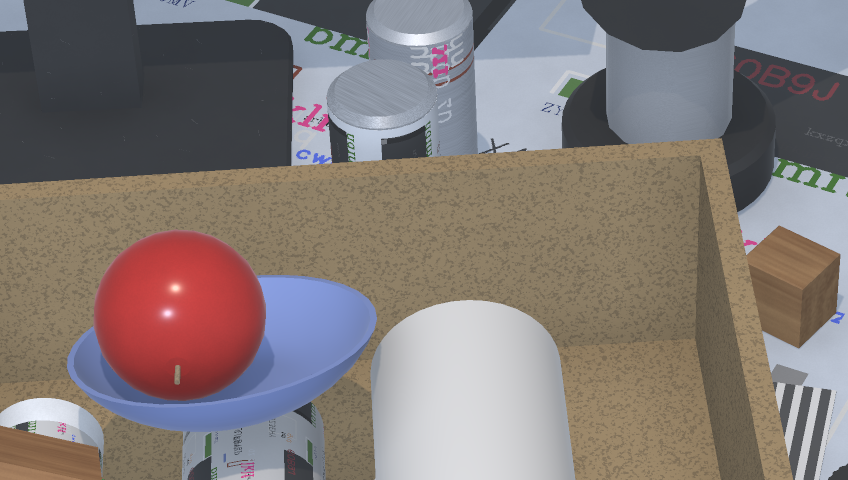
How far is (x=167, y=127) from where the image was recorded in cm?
152.3

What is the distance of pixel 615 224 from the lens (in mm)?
1334

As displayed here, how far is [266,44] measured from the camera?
5.172ft

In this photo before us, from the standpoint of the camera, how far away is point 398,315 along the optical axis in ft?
4.479

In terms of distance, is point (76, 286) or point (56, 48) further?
point (56, 48)

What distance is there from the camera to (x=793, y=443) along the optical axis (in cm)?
133.1

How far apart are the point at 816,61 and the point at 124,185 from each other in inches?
17.49

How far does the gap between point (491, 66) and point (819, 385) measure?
12.13 inches

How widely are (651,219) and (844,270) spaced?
14.3 centimetres

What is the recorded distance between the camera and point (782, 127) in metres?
1.516

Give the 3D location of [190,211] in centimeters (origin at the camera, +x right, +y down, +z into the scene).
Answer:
(-11.0, -1.3, 131.6)

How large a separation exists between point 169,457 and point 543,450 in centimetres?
22.1

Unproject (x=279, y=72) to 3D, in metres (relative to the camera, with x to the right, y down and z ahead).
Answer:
(-0.081, -0.093, 1.556)

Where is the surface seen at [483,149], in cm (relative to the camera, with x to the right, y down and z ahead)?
(3.2, -4.9, 151.3)

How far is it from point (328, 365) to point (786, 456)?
0.224 meters

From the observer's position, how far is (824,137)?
1.508m

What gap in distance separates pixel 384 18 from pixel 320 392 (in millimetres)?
240

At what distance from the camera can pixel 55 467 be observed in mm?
1162

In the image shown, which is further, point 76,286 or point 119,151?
point 119,151

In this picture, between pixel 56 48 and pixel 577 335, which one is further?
pixel 56 48

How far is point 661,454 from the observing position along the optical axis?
4.346 ft
